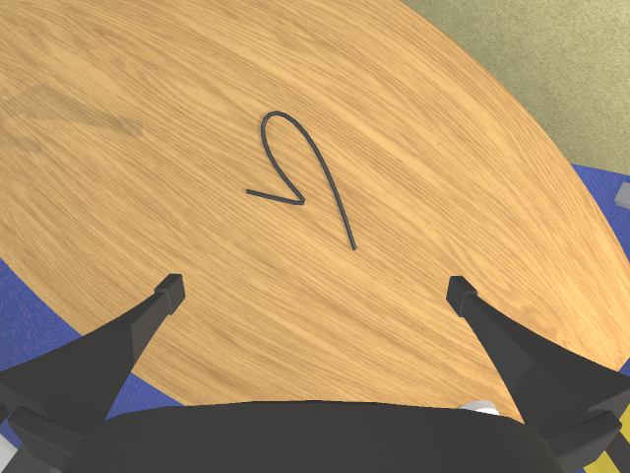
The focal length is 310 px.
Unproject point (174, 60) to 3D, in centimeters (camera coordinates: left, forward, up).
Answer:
(13.3, 24.3, 16.6)

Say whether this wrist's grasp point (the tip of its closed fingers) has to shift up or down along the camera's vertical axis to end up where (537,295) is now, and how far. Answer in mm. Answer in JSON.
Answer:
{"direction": "down", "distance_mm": 51}

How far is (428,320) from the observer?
318mm

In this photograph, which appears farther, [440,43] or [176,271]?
[176,271]

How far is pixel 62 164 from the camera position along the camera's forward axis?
272 millimetres

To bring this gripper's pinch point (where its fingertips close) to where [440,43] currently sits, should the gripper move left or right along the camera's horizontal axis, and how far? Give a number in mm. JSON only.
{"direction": "right", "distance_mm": 115}

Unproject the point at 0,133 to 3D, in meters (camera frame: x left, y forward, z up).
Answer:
(0.435, 0.257, 0.142)

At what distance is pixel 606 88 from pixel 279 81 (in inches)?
26.29

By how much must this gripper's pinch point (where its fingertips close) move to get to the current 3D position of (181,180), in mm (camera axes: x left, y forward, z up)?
(128, 161, 74)

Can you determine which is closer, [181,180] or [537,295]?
[181,180]

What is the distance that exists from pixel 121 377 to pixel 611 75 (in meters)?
0.77

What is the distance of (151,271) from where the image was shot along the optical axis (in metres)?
0.31

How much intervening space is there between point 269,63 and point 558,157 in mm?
312

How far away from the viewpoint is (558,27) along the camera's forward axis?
367 mm

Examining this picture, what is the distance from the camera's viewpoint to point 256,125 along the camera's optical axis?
26.2cm

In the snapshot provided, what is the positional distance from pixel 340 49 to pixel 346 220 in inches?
6.10

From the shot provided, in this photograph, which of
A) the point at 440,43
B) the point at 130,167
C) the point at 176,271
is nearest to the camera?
the point at 440,43

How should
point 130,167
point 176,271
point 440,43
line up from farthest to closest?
point 176,271
point 130,167
point 440,43

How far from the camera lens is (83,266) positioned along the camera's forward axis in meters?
0.31

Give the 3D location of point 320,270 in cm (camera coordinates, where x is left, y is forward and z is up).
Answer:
(-0.5, 30.2, -3.3)

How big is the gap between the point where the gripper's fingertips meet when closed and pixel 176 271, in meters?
0.24

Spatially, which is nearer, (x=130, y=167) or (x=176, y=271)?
(x=130, y=167)

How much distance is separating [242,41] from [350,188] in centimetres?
16.9

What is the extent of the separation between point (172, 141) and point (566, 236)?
0.44m

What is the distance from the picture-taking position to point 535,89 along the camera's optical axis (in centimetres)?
61.7

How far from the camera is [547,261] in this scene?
0.968 ft

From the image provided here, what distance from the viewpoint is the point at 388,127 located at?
260 mm
